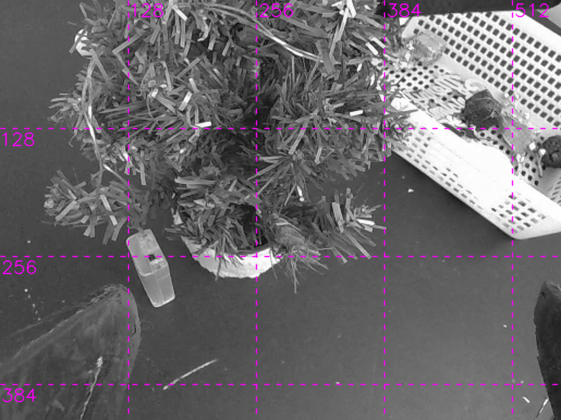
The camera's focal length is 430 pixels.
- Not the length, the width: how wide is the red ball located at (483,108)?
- Around 4.5 cm across.
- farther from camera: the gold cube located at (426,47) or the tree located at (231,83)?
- The gold cube is the farther one.
